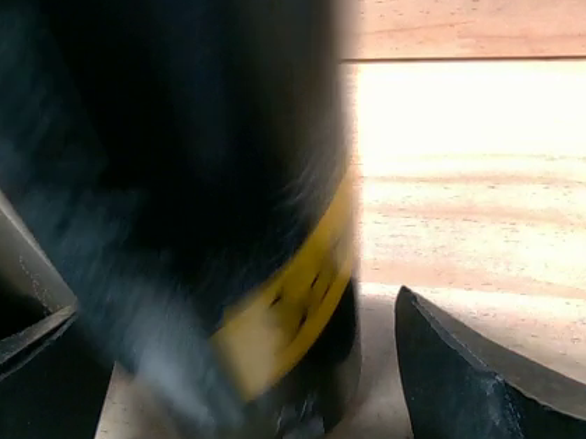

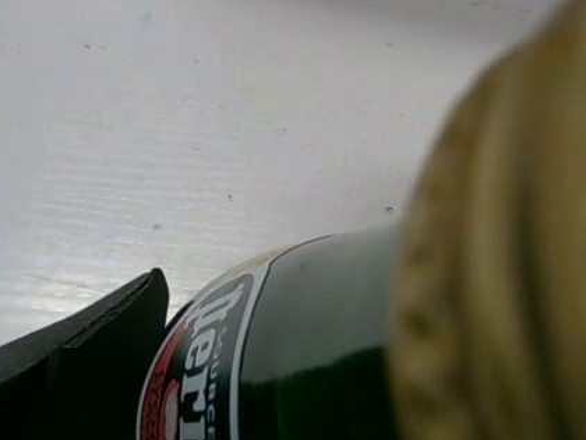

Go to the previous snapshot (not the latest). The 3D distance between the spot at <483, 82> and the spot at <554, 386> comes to 157 millimetres.
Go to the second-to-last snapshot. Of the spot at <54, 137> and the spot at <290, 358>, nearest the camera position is the spot at <54, 137>.
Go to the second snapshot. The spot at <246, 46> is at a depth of 229 millimetres.
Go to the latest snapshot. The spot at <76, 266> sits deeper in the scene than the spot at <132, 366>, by 74 millimetres.
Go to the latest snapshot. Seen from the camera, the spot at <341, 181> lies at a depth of 212 millimetres.
